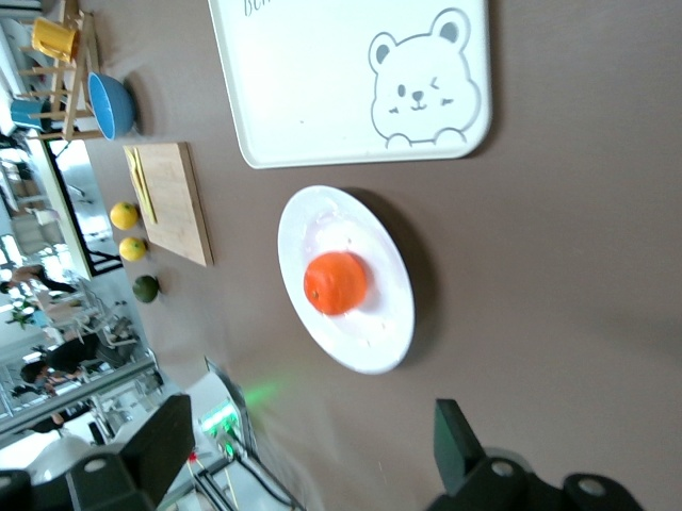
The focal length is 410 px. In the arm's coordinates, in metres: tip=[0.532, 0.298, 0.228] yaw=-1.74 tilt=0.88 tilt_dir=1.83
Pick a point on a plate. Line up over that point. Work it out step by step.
Plate: at (368, 340)
Where the gripper would land: (558, 243)
Gap right in the picture ≈ -0.179 m
Gap up in the picture ≈ -0.177 m
Picture right, in the arm's axes = (cos(yaw), sin(yaw)) = (cos(-1.74), sin(-1.74)) = (-0.168, -0.986)
Picture up, in the arm's axes = (-sin(yaw), cos(yaw)) = (0.986, -0.168)
Move = gap right * picture right + gap up * picture up = -0.179 * (-0.168, -0.986) + (-0.177) * (0.986, -0.168) = (-0.144, 0.206) m
Goal = tip + move = (0.532, 0.298) + (-0.144, 0.206) = (0.388, 0.504) m
Length of the move = sqrt((-0.144)^2 + 0.206^2) = 0.251 m
Lined up to begin with (within 0.02 m)? 0.251 >= 0.02, so no
